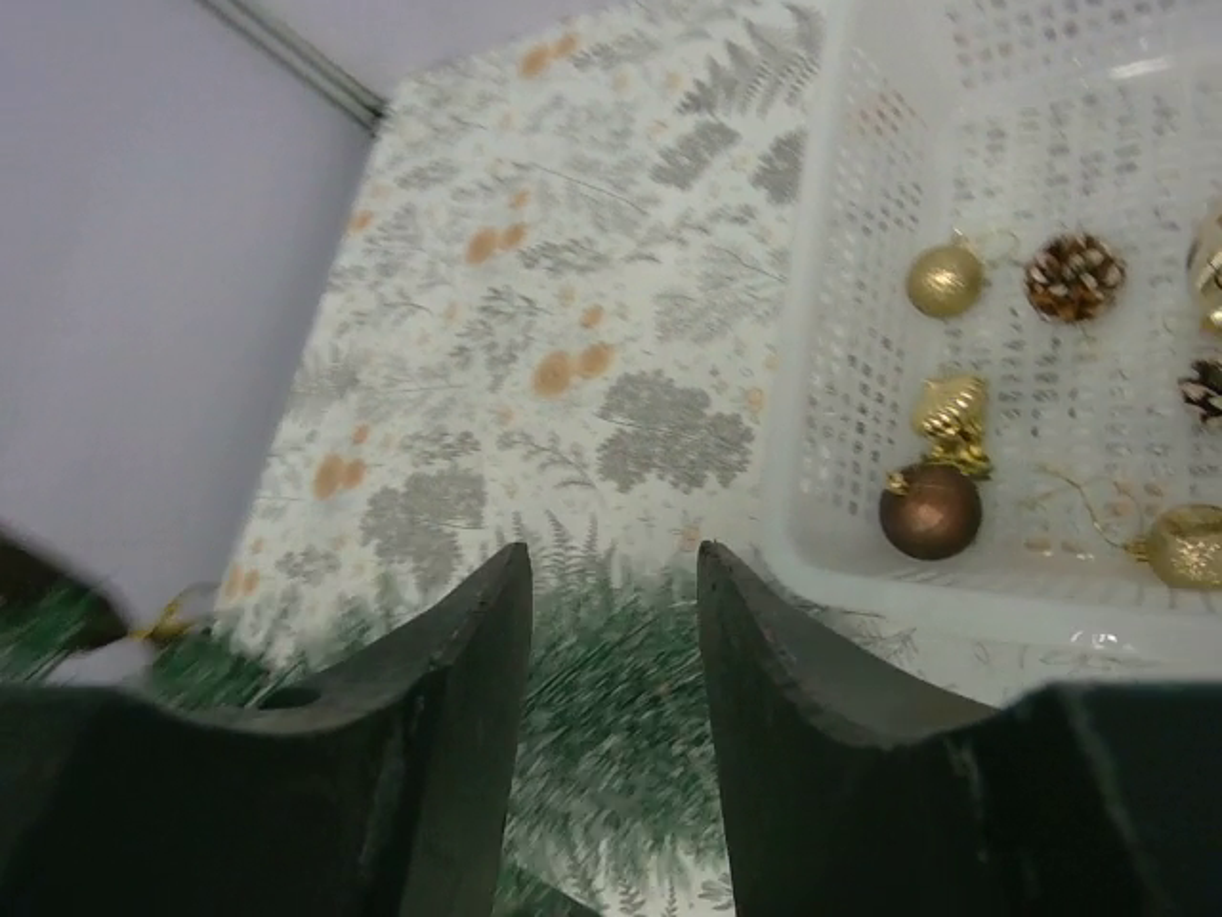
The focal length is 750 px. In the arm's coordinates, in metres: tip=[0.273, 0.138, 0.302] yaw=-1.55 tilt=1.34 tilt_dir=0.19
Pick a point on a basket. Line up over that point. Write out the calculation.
Basket: at (1037, 119)
Where the gripper would land: (953, 701)
Offset right in the picture ≈ 0.104 m
Offset up in the picture ≈ 0.309 m
Picture right, in the arm's axes = (cos(yaw), sin(yaw)) = (cos(-1.55), sin(-1.55)) = (0.021, -1.000)
Picture up, in the arm's axes = (-sin(yaw), cos(yaw)) = (1.000, 0.021)
Move = offset right × picture right + offset up × picture up = 0.104 × (0.021, -1.000) + 0.309 × (1.000, 0.021) = (0.311, -0.098) m
Goal = tip + move = (0.273, 0.138) + (0.311, -0.098) = (0.584, 0.040) m
Length of the move = √(0.311² + (-0.098)²) = 0.326 m
Already lined up (within 0.02 m)? 0.326 ≥ 0.02, so no
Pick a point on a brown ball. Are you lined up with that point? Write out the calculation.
Brown ball: at (930, 511)
Where the gripper would land: (953, 701)
Offset right in the picture ≈ 0.015 m, ignoring height (the point only appears left of the landing spot because of the viewpoint)
Offset up in the picture ≈ 0.080 m
Picture right, in the arm's axes = (cos(yaw), sin(yaw)) = (cos(-1.55), sin(-1.55)) = (0.021, -1.000)
Picture up, in the arm's axes = (-sin(yaw), cos(yaw)) = (1.000, 0.021)
Move = offset right × picture right + offset up × picture up = 0.015 × (0.021, -1.000) + 0.080 × (1.000, 0.021) = (0.080, -0.013) m
Goal = tip + move = (0.273, 0.138) + (0.080, -0.013) = (0.353, 0.125) m
Length of the move = √(0.080² + (-0.013)²) = 0.081 m
Lined up (within 0.02 m)? 0.081 ≥ 0.02, so no
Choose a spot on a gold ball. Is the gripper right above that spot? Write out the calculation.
Gold ball: at (948, 272)
Where the gripper would land: (953, 701)
Offset right in the picture ≈ 0.044 m
Offset up in the picture ≈ 0.207 m
Picture right, in the arm's axes = (cos(yaw), sin(yaw)) = (cos(-1.55), sin(-1.55)) = (0.021, -1.000)
Picture up, in the arm's axes = (-sin(yaw), cos(yaw)) = (1.000, 0.021)
Move = offset right × picture right + offset up × picture up = 0.044 × (0.021, -1.000) + 0.207 × (1.000, 0.021) = (0.208, -0.040) m
Goal = tip + move = (0.273, 0.138) + (0.208, -0.040) = (0.481, 0.098) m
Length of the move = √(0.208² + (-0.040)²) = 0.212 m
Lined up (within 0.02 m)? 0.212 ≥ 0.02, so no
